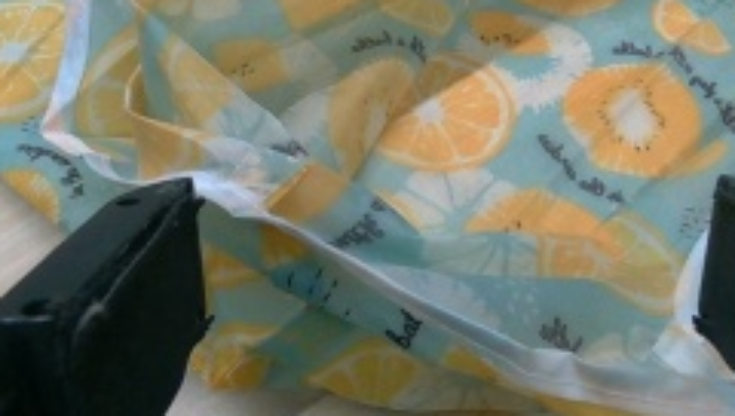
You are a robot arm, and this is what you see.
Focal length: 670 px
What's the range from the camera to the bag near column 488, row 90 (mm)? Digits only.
222
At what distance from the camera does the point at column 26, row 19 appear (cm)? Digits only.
24.1
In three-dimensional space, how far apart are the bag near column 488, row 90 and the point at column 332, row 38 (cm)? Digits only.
5.7
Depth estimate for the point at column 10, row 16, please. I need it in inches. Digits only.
9.5
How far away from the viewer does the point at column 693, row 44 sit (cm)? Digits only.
22.8
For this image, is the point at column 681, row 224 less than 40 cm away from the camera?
Yes.
